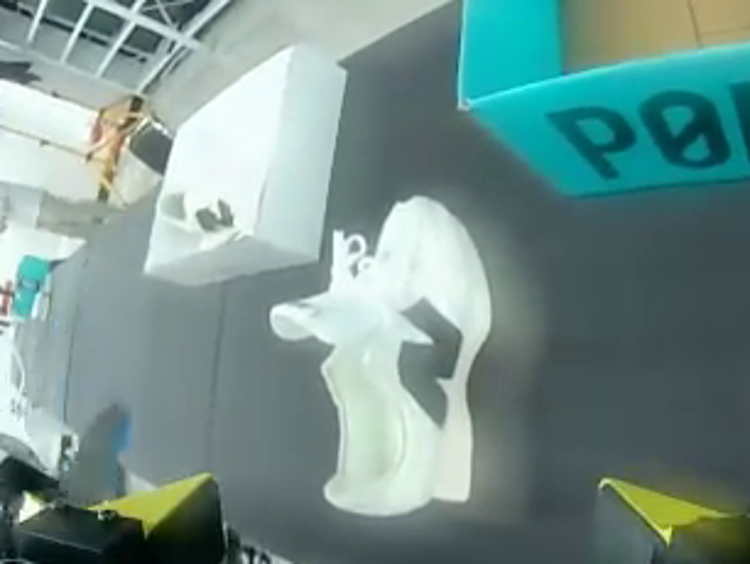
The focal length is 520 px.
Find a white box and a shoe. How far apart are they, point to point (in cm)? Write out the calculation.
White box: at (253, 153), depth ≈ 68.3 cm
Shoe: at (400, 312), depth ≈ 42.6 cm
Gap across the image ≈ 30.4 cm
Depth gap = 68.3 − 42.6 = 25.7 cm
Straight-line distance = √(gap across the image² + depth gap²) = √(30.4² + 25.7²) = 39.8 cm
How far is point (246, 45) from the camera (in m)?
3.019
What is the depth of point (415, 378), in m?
0.413
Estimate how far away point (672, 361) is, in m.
0.346
